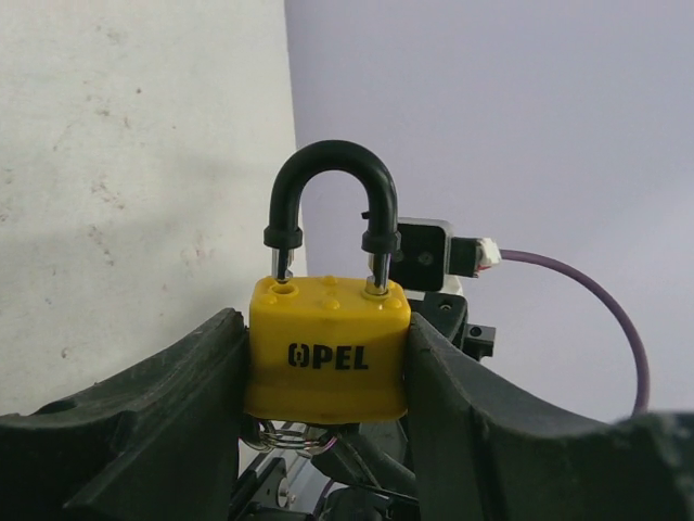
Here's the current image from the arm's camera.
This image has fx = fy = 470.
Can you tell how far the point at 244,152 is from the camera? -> 48.3 centimetres
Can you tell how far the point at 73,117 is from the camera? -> 27.1 centimetres
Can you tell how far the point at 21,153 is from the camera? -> 23.7 centimetres
